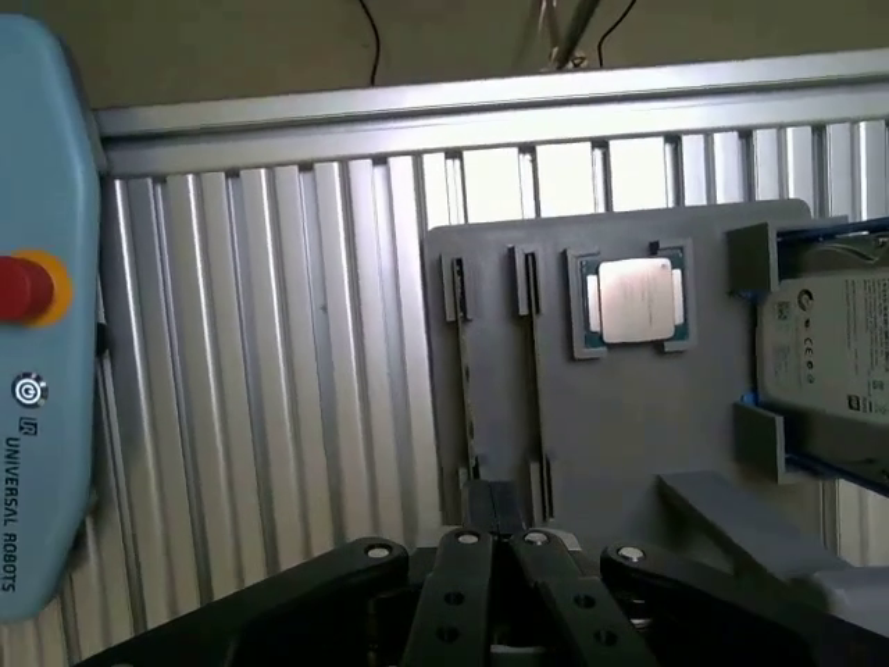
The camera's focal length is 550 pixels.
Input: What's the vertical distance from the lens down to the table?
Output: Around 300 mm.
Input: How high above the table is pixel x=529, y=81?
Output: Around 0 mm.
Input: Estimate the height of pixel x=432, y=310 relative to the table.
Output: Around 0 mm.
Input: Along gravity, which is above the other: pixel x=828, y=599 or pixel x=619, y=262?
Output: Pixel x=828, y=599.
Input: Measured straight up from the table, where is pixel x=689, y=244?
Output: Around 15 mm.
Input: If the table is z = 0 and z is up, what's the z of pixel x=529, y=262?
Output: Around 34 mm.
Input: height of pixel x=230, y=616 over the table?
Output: Around 220 mm.
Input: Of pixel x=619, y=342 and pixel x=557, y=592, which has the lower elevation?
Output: Pixel x=619, y=342.
